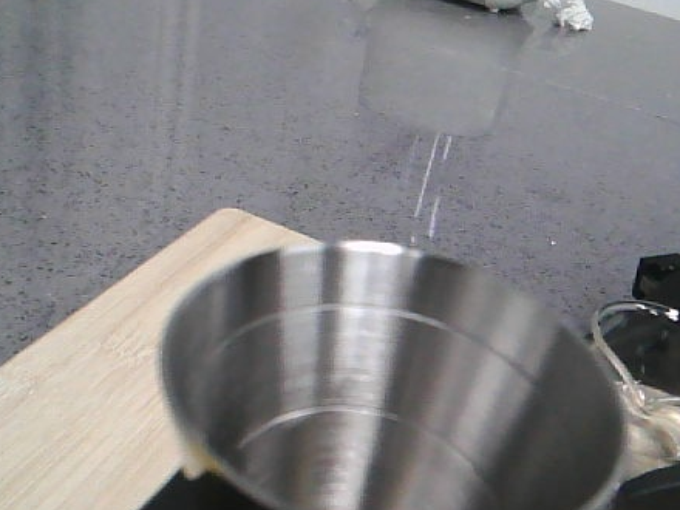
I want to know how far pixel 292,442 is from the camera.
[A] 24 cm
[B] 16 cm
[C] 10 cm
[D] 7 cm
[C]
Measure the straight-line distance from pixel 472,367 to pixel 107,156.
[A] 37 cm
[B] 9 cm
[C] 18 cm
[D] 73 cm
[A]
How far into the scene is pixel 387,90, counting from the camera?
[A] 63 cm
[B] 127 cm
[C] 31 cm
[D] 257 cm
[A]
What is the depth value of pixel 30,311?
[A] 12 cm
[B] 30 cm
[C] 19 cm
[D] 8 cm
[B]
